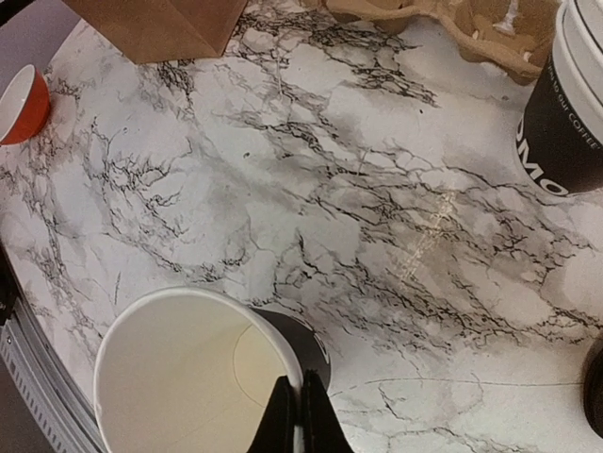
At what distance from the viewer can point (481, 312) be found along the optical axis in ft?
0.570

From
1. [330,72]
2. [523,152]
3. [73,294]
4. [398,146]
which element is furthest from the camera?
[73,294]

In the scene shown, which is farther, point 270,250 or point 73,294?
point 73,294

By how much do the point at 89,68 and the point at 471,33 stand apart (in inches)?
16.97

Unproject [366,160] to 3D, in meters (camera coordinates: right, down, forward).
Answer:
(0.049, -0.042, 0.212)

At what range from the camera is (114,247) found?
25.8 centimetres

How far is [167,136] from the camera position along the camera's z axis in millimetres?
264

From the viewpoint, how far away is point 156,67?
0.289 meters

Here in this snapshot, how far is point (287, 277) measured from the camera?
0.212 metres

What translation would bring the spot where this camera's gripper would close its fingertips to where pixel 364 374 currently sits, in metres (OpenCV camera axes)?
(0.043, 0.042, 0.093)

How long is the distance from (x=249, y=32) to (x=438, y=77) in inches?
6.80

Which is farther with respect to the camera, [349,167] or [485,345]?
[349,167]

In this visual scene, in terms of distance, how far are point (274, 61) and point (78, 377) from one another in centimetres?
34.7

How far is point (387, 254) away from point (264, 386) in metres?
0.108

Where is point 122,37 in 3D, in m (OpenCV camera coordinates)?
(-0.164, -0.179, 0.248)

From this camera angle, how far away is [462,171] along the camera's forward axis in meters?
0.193

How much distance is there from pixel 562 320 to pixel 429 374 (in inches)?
3.90

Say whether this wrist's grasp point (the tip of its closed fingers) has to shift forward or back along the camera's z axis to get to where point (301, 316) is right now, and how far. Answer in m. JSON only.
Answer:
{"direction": "forward", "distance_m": 0.111}

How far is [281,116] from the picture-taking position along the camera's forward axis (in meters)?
0.236

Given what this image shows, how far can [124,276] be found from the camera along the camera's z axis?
0.818 feet

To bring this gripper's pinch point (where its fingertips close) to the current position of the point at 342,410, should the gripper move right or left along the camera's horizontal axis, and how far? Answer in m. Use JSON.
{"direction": "right", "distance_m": 0.030}

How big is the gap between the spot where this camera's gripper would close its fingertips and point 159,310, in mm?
57

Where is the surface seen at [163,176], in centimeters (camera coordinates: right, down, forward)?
(-10.9, -4.0, 25.6)

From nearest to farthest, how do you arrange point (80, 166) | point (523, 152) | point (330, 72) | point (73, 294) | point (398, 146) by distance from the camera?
point (523, 152)
point (398, 146)
point (330, 72)
point (73, 294)
point (80, 166)

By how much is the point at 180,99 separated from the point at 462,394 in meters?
0.320

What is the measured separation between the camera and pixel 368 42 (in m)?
0.229

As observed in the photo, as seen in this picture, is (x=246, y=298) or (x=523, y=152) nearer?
(x=523, y=152)
